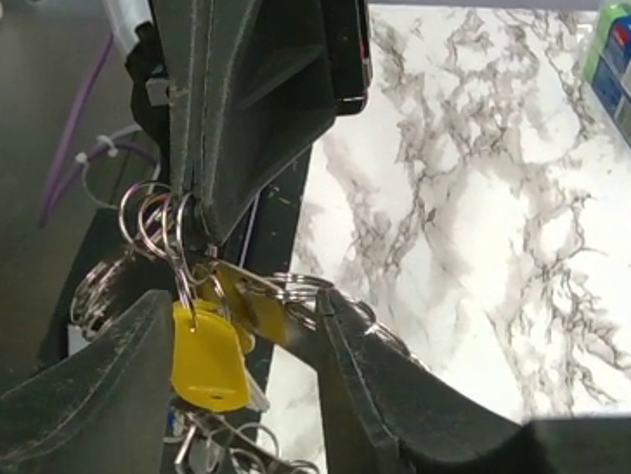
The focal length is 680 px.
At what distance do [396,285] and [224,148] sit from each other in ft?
1.115

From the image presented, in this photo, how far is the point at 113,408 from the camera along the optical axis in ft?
0.294

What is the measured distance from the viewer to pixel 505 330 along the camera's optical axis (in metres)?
0.469

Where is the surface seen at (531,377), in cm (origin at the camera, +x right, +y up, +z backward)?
(13.8, -9.0, -44.8)

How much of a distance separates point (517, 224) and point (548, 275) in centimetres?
4.8

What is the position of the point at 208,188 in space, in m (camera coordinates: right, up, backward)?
(-0.026, 0.012, -0.164)

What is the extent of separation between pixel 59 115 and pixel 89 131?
41 mm

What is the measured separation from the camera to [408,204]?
54.0 centimetres

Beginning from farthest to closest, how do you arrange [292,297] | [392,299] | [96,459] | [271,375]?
[392,299] > [271,375] > [292,297] > [96,459]

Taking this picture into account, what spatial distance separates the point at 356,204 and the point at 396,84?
14.9 centimetres

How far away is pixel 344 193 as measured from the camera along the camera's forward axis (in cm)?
54.9

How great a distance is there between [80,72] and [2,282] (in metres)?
0.250

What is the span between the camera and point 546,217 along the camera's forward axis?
0.527 m

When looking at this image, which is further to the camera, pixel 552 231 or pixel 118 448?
pixel 552 231

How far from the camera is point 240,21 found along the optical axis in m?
0.173

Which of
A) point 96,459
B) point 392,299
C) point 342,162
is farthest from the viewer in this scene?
point 342,162

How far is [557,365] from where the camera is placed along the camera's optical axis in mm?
452

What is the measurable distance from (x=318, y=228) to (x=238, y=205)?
34.9 cm

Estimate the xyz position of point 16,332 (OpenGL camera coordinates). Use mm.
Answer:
(-214, -68, -475)

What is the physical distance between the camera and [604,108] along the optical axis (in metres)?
0.597

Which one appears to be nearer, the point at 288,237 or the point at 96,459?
the point at 96,459

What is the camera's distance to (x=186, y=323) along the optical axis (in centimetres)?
17.2
